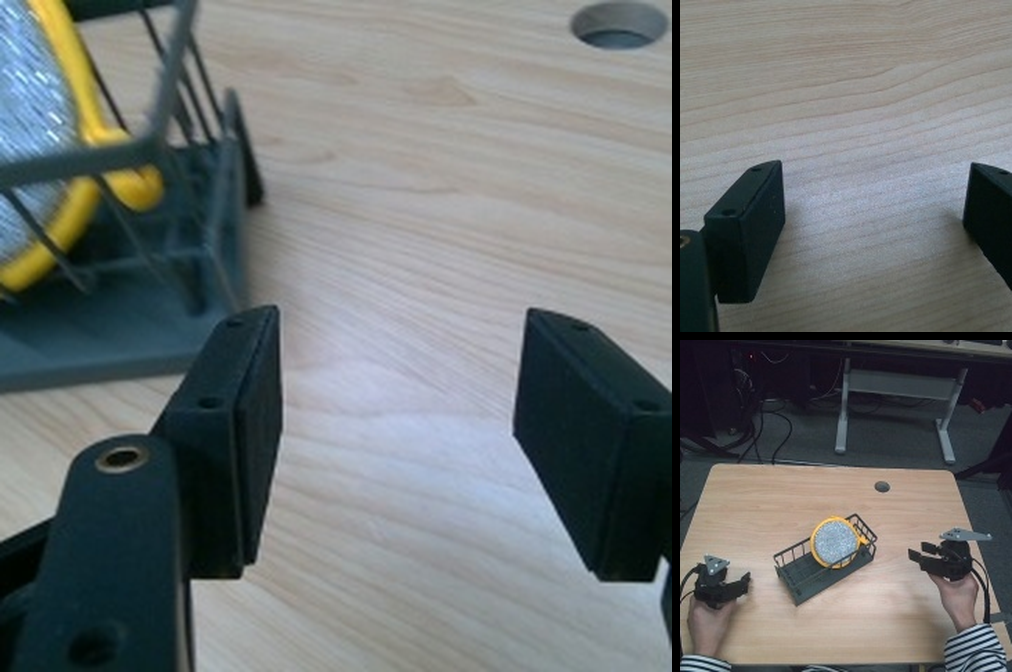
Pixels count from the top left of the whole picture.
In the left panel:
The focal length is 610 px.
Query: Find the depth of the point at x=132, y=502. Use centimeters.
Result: Approximately 6.3 centimeters
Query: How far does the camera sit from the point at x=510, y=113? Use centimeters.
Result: Approximately 29.9 centimeters
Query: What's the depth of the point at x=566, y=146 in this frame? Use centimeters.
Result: Approximately 27.9 centimeters
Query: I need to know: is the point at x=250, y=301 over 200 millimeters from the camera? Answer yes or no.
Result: Yes
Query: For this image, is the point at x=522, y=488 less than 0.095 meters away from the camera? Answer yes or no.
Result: No
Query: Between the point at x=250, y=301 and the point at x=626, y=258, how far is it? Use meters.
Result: Approximately 0.153 meters
